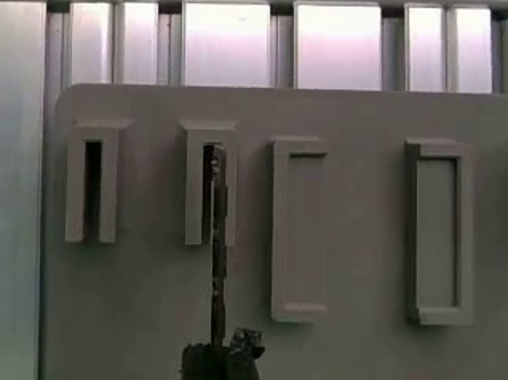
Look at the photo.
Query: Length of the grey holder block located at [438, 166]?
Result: 5.9 cm
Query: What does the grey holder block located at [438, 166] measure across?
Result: 2.0 cm
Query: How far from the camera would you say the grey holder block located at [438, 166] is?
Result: 20.6 cm
